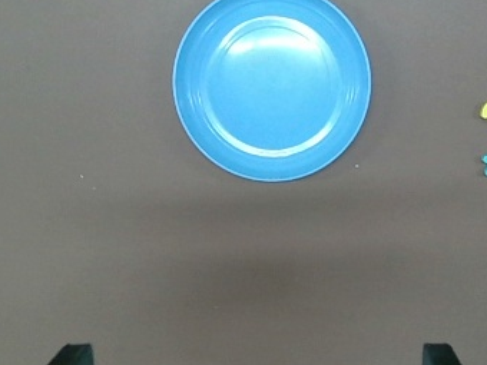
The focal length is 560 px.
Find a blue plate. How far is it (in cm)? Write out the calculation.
Location: (272, 67)
Edges: (174, 82), (370, 82)
Size in the image = 370 - 174 = 196 px
Real size ≈ 19.6 cm
Depth = focal length · real size / size in the image = 560 · 19.6 / 196 = 56.0 cm
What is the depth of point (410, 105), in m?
0.581
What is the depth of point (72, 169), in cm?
58.8
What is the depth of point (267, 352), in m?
0.615
